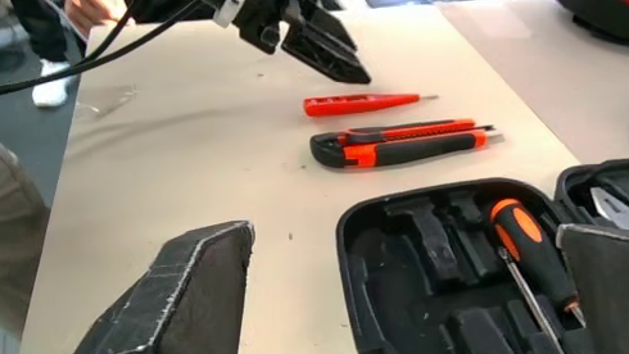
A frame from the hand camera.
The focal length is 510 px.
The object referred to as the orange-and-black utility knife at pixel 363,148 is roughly 14 cm long.
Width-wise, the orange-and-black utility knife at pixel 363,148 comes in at 3 cm.
